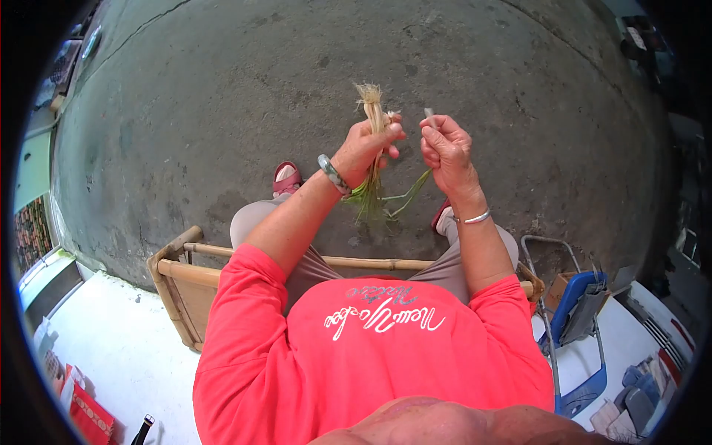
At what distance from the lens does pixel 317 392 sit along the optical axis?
161mm

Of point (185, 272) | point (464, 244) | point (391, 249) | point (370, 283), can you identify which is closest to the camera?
point (370, 283)

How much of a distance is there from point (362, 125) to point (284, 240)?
19.5 cm

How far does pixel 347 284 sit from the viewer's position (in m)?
0.298

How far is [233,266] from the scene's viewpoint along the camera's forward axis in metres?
0.271

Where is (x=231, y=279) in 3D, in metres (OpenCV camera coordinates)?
(-0.180, 0.070, 0.264)

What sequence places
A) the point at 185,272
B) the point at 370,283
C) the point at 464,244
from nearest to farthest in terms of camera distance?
the point at 370,283, the point at 464,244, the point at 185,272

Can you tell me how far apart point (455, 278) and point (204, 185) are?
0.910 metres

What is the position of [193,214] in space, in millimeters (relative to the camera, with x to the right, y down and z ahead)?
(-734, -56, 777)

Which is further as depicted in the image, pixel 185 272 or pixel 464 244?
pixel 185 272

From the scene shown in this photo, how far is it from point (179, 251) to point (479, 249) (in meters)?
0.952

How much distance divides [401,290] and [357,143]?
0.651ft

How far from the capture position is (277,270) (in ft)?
0.981

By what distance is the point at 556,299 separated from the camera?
99.8cm

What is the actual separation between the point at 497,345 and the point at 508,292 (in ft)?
0.392

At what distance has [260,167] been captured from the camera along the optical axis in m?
0.723

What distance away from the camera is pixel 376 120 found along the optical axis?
0.938 feet

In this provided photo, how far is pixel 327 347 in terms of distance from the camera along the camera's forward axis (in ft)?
0.696

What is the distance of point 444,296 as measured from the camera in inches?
11.74

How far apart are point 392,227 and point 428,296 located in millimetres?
556

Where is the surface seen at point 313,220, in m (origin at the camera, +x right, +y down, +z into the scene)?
(-0.072, -0.009, 0.312)

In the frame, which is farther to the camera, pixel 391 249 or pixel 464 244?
pixel 391 249
